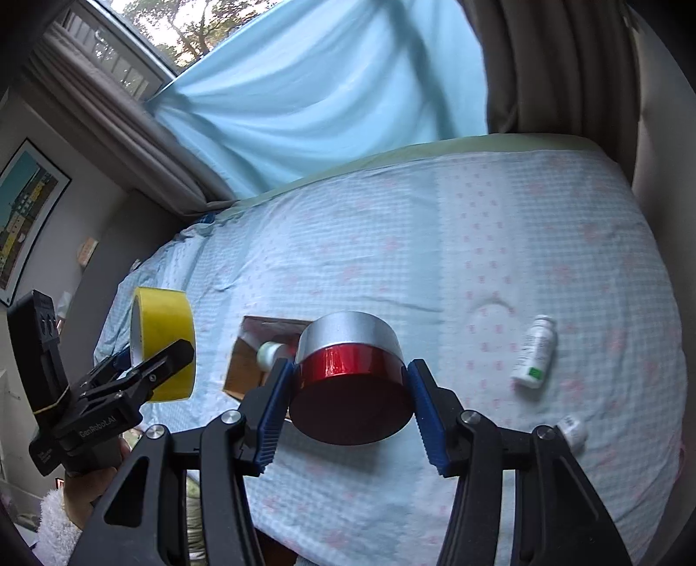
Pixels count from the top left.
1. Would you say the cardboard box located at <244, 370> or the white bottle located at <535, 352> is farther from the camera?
The cardboard box
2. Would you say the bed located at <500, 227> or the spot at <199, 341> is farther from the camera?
The spot at <199, 341>
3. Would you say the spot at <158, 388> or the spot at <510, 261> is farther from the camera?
The spot at <510, 261>
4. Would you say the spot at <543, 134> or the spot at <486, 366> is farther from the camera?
The spot at <543, 134>
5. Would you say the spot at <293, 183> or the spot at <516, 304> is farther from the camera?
The spot at <293, 183>
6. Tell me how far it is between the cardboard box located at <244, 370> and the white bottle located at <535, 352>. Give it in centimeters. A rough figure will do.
54 cm
